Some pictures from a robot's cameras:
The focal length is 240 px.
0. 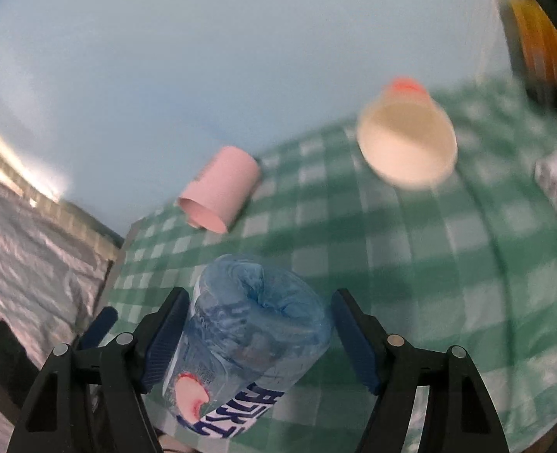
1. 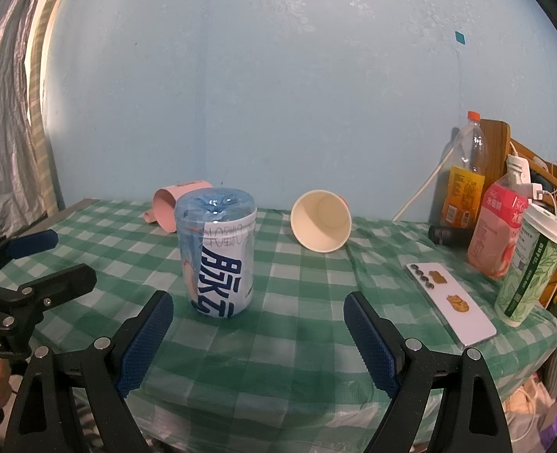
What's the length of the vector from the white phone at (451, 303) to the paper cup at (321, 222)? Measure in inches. 9.1 inches
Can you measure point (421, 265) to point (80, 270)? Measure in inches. 15.2 inches
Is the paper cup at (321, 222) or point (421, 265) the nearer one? Point (421, 265)
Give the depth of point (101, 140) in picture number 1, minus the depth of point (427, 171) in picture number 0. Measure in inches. 10.3 inches
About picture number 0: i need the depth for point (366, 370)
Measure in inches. 2.9 inches
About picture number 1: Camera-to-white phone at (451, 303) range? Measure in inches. 8.8 inches
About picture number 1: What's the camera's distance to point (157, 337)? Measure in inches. 3.2 inches
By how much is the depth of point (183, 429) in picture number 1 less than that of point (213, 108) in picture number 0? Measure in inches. 8.6 inches
